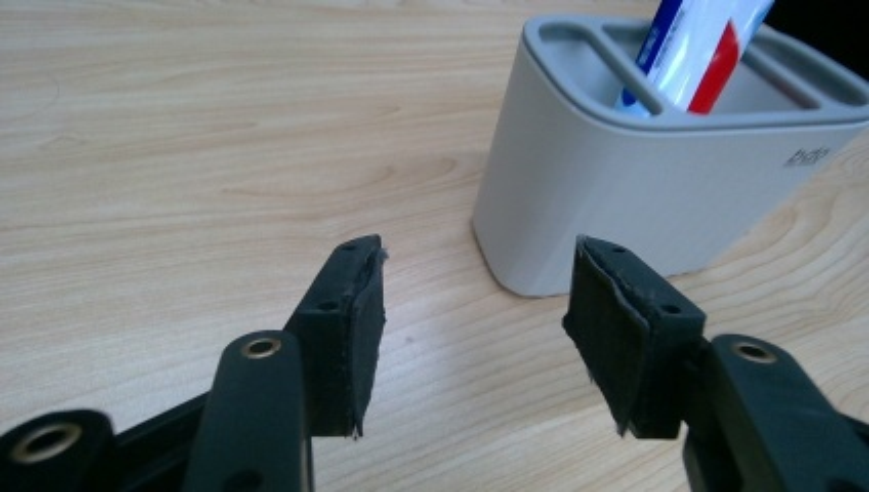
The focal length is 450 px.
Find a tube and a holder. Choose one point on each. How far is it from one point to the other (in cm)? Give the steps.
Tube: at (689, 50), depth: about 18.6 cm
Holder: at (624, 195), depth: about 17.4 cm
Offset in the image plane: about 7.1 cm
Depth offset = 18.6 - 17.4 = 1.2 cm
Straight-line distance = sqrt(offset in the image plane^2 + depth offset^2) = sqrt(7.1^2 + 1.2^2) = 7.2 cm
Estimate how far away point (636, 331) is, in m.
0.074
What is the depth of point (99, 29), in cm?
32.2
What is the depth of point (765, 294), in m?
0.264
